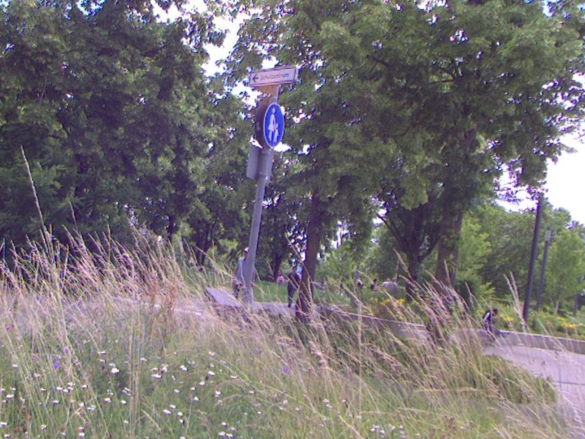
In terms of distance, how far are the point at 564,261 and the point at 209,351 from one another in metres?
43.5

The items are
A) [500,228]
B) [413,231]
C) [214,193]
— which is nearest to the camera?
[413,231]

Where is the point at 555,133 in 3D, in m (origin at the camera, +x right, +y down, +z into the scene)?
(4.80, -1.52, 14.06)

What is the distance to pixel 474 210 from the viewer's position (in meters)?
12.6

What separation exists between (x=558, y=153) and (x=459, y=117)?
277 cm

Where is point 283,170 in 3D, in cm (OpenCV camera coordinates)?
(-80, -326, 4936)

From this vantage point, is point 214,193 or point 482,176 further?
point 214,193

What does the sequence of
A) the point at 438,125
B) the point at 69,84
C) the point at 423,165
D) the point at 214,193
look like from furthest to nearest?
the point at 214,193 > the point at 69,84 > the point at 423,165 > the point at 438,125

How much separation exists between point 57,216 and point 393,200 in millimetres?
15913

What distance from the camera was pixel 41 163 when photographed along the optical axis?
16.1 m

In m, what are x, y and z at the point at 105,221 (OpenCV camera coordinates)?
(-5.04, 0.05, 18.14)

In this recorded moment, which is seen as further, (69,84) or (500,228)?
(500,228)

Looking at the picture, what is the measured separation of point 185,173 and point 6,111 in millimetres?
6054

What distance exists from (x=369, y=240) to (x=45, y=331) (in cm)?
1344

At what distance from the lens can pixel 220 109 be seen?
132 feet

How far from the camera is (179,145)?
738 inches

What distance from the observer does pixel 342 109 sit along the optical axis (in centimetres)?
1241

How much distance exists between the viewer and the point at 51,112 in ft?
53.4

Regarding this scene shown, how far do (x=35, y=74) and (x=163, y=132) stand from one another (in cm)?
364

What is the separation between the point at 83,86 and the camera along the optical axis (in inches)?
691

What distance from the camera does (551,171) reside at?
13750 mm

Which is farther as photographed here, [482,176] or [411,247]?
[411,247]

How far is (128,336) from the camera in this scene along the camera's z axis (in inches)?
211
